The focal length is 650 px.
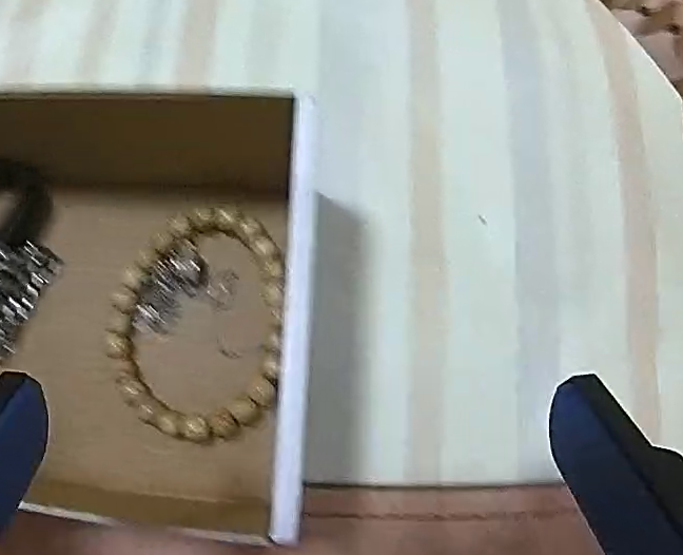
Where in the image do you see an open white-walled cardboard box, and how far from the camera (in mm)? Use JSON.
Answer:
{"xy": [303, 327], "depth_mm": 157}

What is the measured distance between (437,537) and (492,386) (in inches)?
2.22

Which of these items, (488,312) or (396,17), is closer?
(488,312)

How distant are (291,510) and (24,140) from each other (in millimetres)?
150

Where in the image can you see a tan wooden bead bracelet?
(197,327)

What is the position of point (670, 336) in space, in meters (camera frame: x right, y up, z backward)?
(0.128, -0.026, -0.231)

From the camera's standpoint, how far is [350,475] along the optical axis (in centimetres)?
21.6

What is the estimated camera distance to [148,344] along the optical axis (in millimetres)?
223

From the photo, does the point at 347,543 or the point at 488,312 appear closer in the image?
the point at 347,543

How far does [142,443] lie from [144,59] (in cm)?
15.5

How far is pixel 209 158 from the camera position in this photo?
21.1 centimetres

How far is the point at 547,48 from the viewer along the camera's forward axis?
25.4 cm

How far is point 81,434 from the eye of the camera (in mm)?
214

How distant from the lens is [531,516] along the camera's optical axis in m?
0.214

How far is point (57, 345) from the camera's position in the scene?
0.726ft

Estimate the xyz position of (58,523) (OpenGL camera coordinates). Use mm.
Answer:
(-99, -91, -206)

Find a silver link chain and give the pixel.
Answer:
(2, 285)

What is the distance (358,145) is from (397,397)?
9.6cm

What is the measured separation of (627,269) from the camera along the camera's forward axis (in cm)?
23.5

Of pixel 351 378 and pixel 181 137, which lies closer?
pixel 181 137
